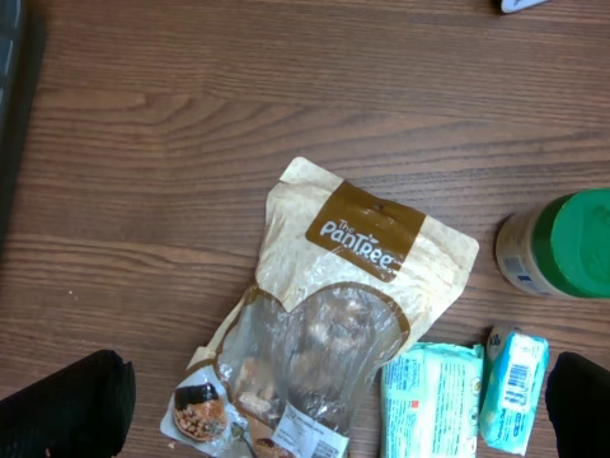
In a Cartesian frame with y pointing up over the image, would subtracting the y of the green-lidded jar from the y of the snack pouch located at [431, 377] give a positive or negative number?
(A) negative
(B) positive
A
If you cut the photo vertically between the snack pouch and the green-lidded jar, would the green-lidded jar be on the left-hand piece?
(A) yes
(B) no
B
The arm sets a ruler down so it separates the green-lidded jar from the snack pouch. Which side of the ruler is the snack pouch on in the image, left or right?
(A) left
(B) right
A
Suppose the gripper picks items starting from the bottom of the frame and working up. Which of the snack pouch or the green-lidded jar does it pick first?
(A) the green-lidded jar
(B) the snack pouch
B
